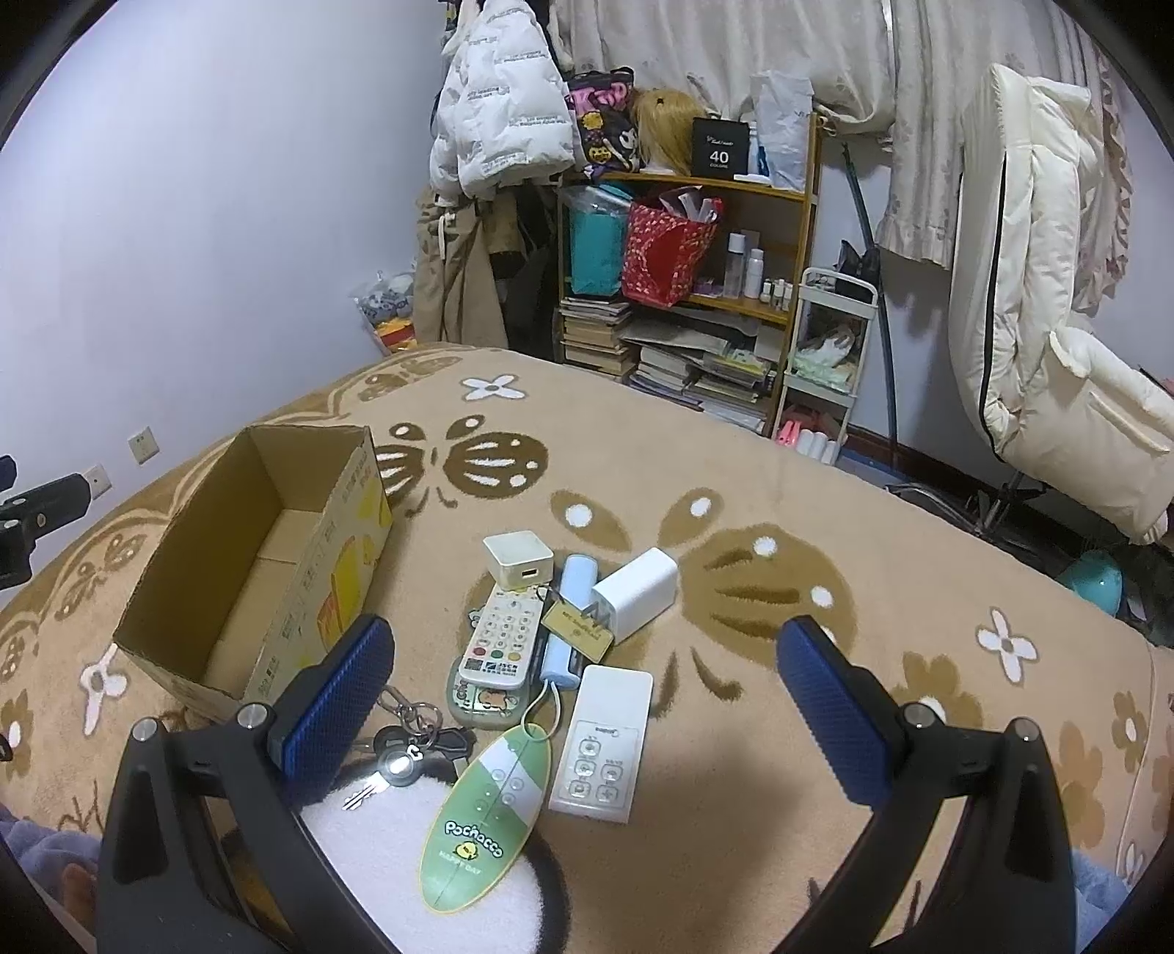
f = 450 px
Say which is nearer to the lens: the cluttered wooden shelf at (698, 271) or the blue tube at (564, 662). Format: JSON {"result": "blue tube"}
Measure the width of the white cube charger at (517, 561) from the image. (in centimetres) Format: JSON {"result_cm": 5.0}
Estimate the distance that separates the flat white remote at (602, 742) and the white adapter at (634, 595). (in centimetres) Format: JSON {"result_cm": 10.2}
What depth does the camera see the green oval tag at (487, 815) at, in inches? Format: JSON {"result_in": 8.3}
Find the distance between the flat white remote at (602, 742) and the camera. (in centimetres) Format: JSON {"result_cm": 24.7}
